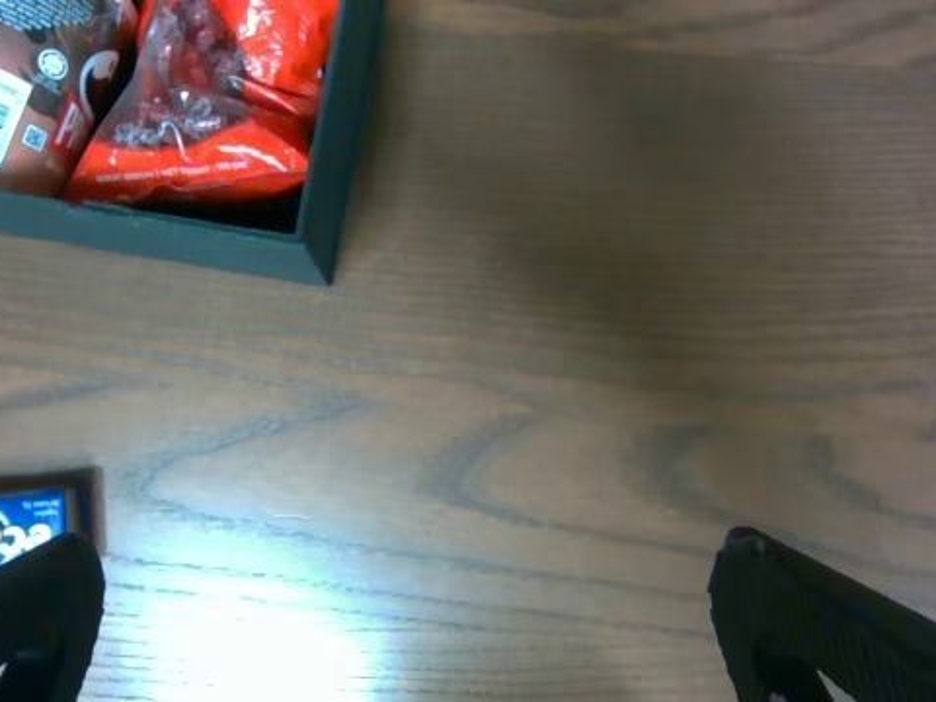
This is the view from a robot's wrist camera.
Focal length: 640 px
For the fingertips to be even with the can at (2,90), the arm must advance 0.182 meters.
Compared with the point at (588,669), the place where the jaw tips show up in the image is higher.
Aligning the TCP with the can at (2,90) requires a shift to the left.
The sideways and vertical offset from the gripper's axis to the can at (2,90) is 0.151 meters left and 0.061 meters up.
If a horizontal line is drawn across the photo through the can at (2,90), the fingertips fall below it.
